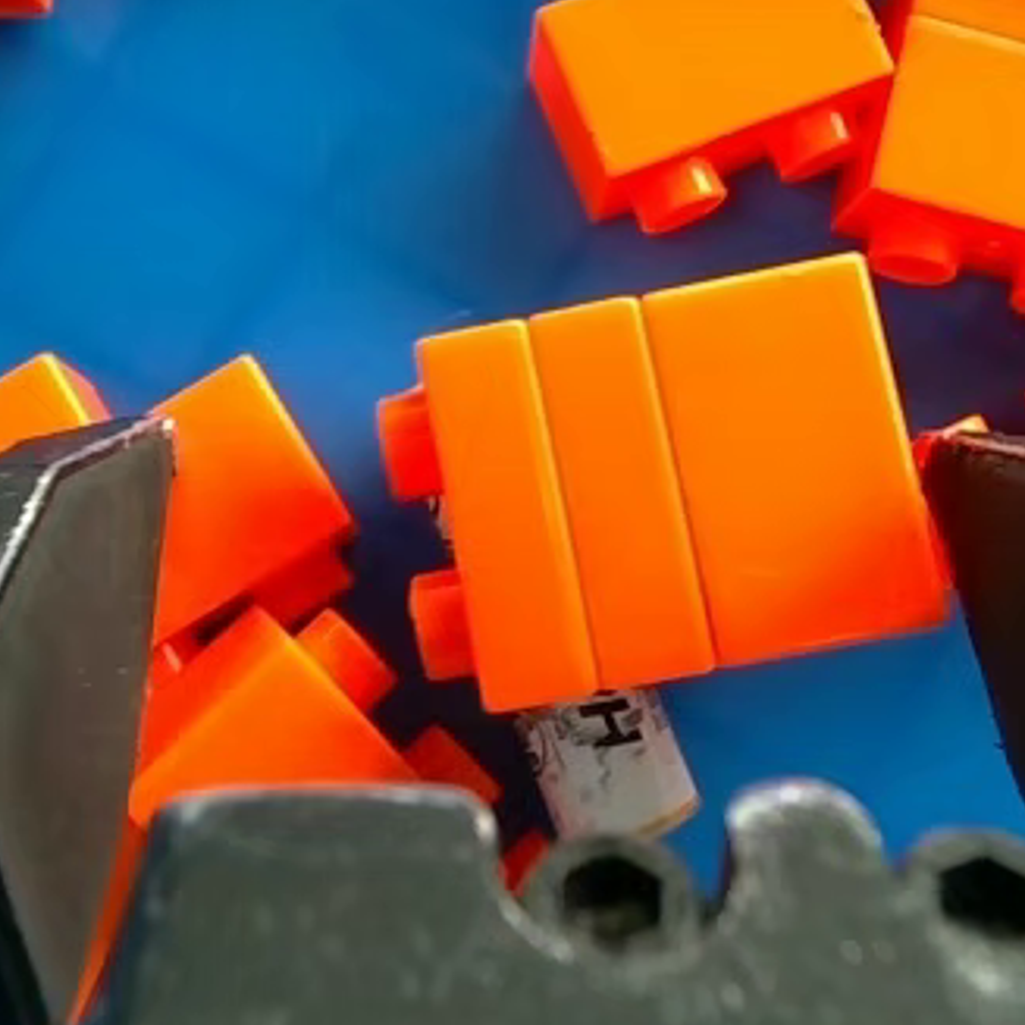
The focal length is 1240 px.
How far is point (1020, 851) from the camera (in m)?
0.055
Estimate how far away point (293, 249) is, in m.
0.130
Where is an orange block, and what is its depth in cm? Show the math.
Position in the image: (735, 54)
Edge pixels: (556, 137), (869, 16)
Size in the image = √((869 - 556)² + (137 - 16)²) = 336 px
True size ≈ 3.3 cm
Distance = focal length · true size / size in the image = 1240 · 3.3 / 336 = 12.2 cm
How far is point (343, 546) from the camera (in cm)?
12.6
